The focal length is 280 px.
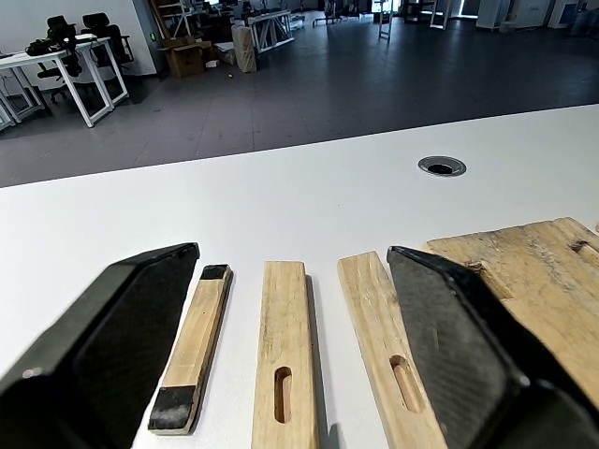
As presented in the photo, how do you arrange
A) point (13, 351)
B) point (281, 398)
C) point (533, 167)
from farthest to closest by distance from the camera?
point (533, 167), point (13, 351), point (281, 398)

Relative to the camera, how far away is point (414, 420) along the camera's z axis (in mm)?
152

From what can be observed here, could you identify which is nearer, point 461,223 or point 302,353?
point 302,353

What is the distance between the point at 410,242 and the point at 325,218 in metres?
0.096

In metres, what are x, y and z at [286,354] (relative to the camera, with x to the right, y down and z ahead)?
(-0.009, 0.074, 0.183)

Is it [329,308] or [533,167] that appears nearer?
[329,308]

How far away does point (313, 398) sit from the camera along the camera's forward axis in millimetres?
163

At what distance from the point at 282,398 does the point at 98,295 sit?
0.137 metres

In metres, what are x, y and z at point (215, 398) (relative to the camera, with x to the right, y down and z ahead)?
(-0.057, 0.106, 0.190)

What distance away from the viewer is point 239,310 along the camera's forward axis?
24.1cm

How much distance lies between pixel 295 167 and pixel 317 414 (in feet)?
1.071

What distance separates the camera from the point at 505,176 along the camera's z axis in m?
0.356

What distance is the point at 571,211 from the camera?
29.6 cm

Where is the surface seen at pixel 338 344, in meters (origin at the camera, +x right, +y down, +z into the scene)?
(0.028, 0.078, 0.210)

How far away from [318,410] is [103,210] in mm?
373

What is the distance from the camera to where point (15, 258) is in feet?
1.053

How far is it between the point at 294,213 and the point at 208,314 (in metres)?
0.159

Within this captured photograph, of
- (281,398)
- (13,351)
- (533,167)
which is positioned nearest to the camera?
(281,398)

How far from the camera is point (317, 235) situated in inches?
12.00

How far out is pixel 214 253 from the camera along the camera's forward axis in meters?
0.299

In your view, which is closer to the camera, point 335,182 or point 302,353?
point 302,353

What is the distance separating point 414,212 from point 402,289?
0.842ft

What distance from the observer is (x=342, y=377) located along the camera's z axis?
0.631 ft
